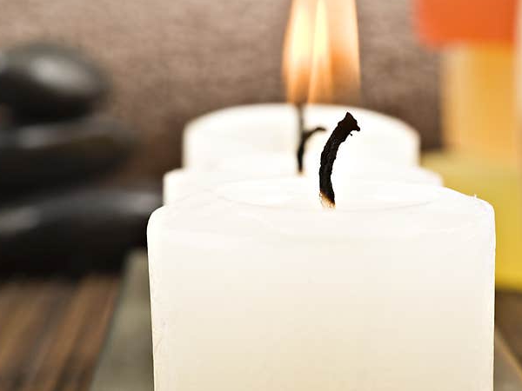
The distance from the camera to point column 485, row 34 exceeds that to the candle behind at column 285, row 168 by 0.097 m.
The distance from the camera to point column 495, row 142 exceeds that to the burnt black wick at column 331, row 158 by 0.147 m.
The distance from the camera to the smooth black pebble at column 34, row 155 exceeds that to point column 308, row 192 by 0.153 m.
